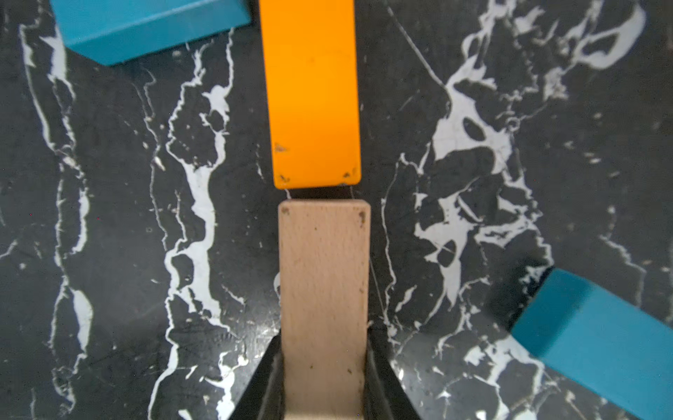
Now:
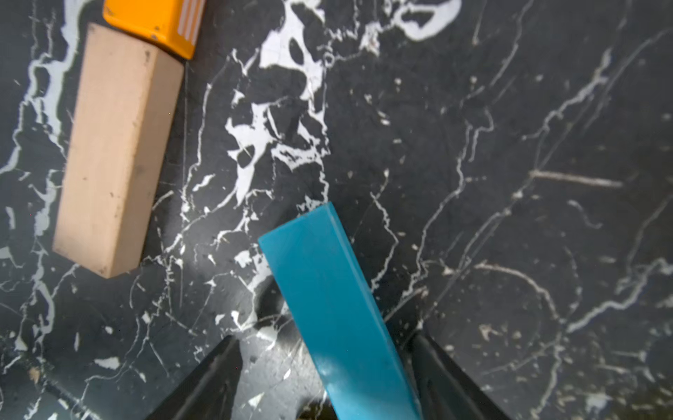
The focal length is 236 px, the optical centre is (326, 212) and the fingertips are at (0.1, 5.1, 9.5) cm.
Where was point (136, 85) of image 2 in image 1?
[355, 251]
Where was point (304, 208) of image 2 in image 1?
[530, 280]
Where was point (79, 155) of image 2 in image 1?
[298, 345]
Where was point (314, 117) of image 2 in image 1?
[514, 185]
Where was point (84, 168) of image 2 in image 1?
[308, 357]
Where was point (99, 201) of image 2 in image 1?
[334, 384]
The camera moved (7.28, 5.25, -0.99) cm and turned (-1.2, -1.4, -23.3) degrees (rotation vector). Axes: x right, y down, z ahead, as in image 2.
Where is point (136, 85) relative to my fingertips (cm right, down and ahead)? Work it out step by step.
Match in image 1: (355, 251)
Lens distortion: small
With the camera's turn undone = (355, 251) rotated by (1.2, 1.4, 23.3) degrees = (344, 256)
Disparity in x = 344 - 136 = 208 px
Pixels from centre = 344 - 326 = 18 px
Depth = (focal length · move right - pixels from centre · move ahead) / disparity = (236 · 7.28 - 18 · (-0.99)) / 208 = (1718.08 - (-17.82)) / 208 = 1735.9 / 208 = 8.3 cm
Right of the camera ≈ -6.7 cm
Down from the camera ≈ -4.2 cm
From the fingertips = (right, down, depth) - fingertips = (-6.7, -4.2, 8.3) - (0.1, 5.1, 9.5) = (-6.8, -9.3, -1.2) cm
Between the fingers? no
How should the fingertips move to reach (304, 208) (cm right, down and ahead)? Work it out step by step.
Match in image 1: (530, 280)
Lens distortion: small
With the camera's turn undone = (530, 280) rotated by (1.2, 1.4, 23.3) degrees = (495, 353)
Disparity in x = 495 - 304 = 191 px
Pixels from centre = 495 - 326 = 169 px
Depth = (focal length · move right - pixels from centre · move ahead) / disparity = (236 · 7.28 - 169 · (-0.99)) / 191 = (1718.08 - (-167.31)) / 191 = 1885.39 / 191 = 9.9 cm
Right of the camera = (x - centre x) · depth / focal length = (304 - 326) · 9.9 / 236 = -0.9 cm
Down from the camera = (y - centre y) · depth / focal length = (208 - 212) · 9.9 / 236 = -0.2 cm
From the fingertips = (right, down, depth) - fingertips = (-0.9, -0.2, 9.9) - (0.1, 5.1, 9.5) = (-1.0, -5.3, 0.4) cm
Between the fingers? no
